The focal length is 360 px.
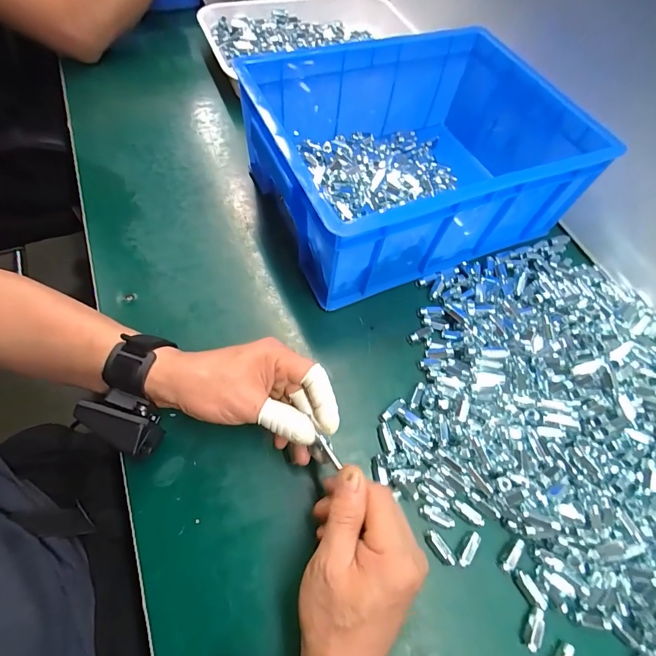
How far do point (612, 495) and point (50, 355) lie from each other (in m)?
0.472

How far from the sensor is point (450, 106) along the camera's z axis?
53.4 centimetres

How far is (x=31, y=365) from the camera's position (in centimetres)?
29.7

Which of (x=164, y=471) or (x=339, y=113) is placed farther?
(x=339, y=113)

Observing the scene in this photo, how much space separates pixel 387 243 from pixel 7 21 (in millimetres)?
635

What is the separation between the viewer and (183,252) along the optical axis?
0.413m

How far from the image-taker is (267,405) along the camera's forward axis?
279mm

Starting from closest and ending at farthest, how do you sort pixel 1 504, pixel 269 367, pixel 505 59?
pixel 269 367
pixel 1 504
pixel 505 59

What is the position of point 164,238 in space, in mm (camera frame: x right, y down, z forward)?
(-189, -104, 419)

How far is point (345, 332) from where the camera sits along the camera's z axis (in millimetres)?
393

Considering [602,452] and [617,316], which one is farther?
[617,316]

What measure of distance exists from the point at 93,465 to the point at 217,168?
391 mm

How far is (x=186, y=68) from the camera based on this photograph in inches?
22.77

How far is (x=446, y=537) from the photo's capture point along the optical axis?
301mm

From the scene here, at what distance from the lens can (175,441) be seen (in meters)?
0.320

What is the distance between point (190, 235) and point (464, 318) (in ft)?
1.056

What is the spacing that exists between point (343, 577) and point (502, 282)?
0.343 meters

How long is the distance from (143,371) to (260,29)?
652 mm

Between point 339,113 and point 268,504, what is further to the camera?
point 339,113

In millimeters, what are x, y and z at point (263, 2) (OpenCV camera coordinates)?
(-110, -560, 626)

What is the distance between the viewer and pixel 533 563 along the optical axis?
29.8cm

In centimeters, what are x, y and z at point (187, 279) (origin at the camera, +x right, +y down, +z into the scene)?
(-15.4, -5.3, 39.9)

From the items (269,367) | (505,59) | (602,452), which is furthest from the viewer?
(505,59)
